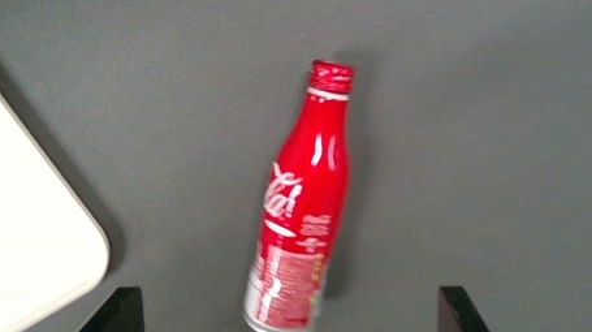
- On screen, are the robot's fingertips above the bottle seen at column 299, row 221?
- no
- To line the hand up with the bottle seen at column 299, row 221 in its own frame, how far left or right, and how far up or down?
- left by 1 mm; down by 24 mm
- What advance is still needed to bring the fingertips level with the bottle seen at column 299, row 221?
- ~144 mm
